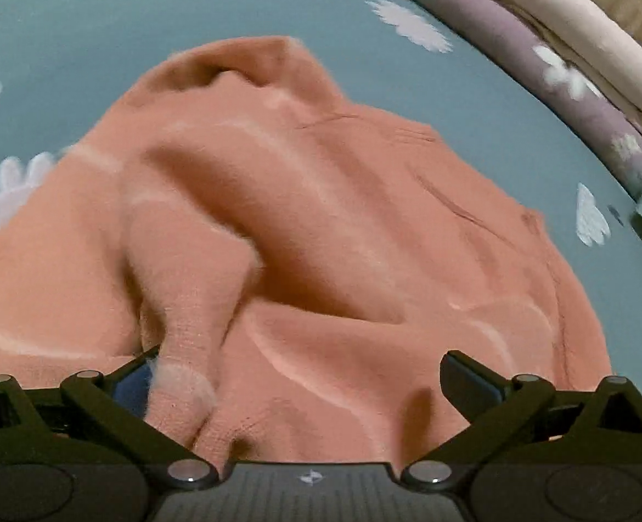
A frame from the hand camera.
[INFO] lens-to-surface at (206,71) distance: 29 cm
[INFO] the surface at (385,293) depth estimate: 19 cm
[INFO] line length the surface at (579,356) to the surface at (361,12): 52 cm
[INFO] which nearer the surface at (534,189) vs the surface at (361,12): the surface at (534,189)
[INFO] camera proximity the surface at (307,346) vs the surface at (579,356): the surface at (307,346)
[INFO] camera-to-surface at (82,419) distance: 7 cm
